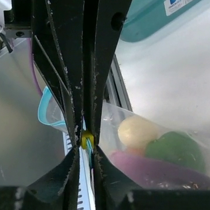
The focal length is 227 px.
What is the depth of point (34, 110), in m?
0.525
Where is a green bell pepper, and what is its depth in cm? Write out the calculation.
Pixel: (179, 150)
Opposite edges: (151, 141), (203, 155)
Size in the image = sqrt((203 - 151)^2 + (155 - 141)^2) = 54 px
Physical size: about 7.1 cm
Distance from the camera = focal length * physical size / size in the image = 227 * 7.1 / 54 = 29.8 cm
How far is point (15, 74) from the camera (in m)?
0.622
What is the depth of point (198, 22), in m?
0.373
